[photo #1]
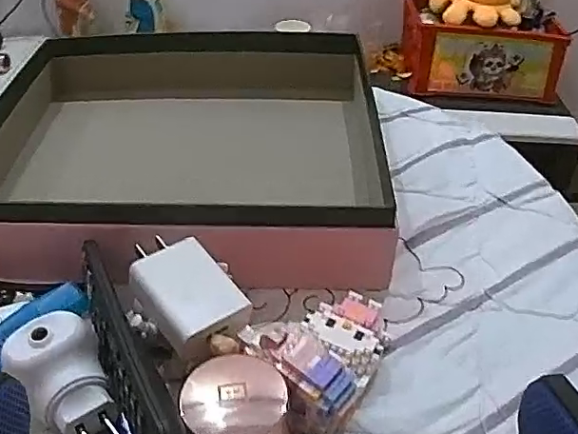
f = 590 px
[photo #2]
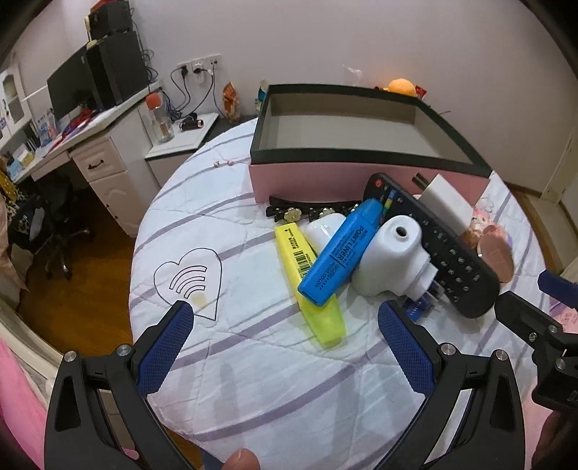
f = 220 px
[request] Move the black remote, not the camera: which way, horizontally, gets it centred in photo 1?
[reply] right
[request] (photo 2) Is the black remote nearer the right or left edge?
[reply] right
